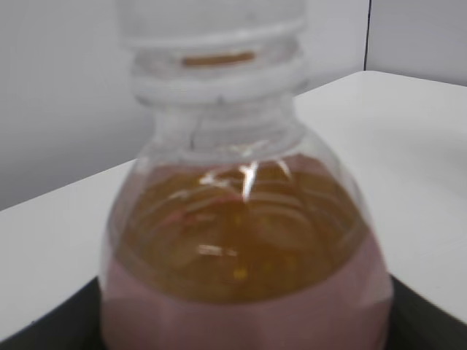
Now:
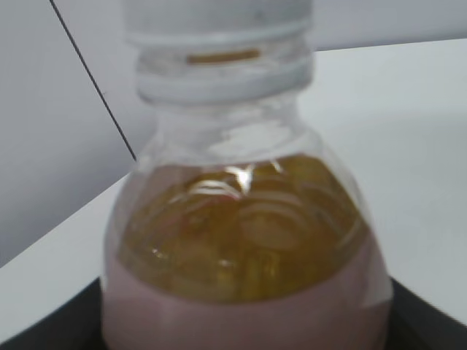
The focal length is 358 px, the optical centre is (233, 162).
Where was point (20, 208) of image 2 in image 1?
[73, 142]
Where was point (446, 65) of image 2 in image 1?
out of view
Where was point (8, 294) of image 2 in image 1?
[48, 218]
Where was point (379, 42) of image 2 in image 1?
[462, 83]
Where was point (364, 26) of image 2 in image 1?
[452, 63]
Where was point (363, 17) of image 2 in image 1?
[455, 53]
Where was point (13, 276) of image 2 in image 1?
[55, 203]
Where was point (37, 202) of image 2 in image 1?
[89, 141]
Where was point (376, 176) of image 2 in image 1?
[441, 215]
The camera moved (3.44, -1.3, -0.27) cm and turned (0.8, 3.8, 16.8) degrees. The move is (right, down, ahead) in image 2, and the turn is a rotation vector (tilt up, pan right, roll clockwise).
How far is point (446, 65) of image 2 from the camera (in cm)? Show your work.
Match in image 1: out of view, so can't triangulate
Depth by eye ≈ 45.4 cm
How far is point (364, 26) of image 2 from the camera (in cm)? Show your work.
Match in image 1: (452, 63)
Lens distortion: small
With the camera's turn undone = (452, 63) rotated by (-0.8, -3.8, -16.8) degrees = (385, 18)
Shift in x = 385 - 364 = 21 px
Pixels from centre = 385 - 233 = 152 px
Depth = (focal length × move right - pixels from centre × move ahead) / shift = (358 × 3.44 - 152 × (-0.27)) / 21 = (1231.52 - (-41.04)) / 21 = 1272.56 / 21 = 60.6 cm
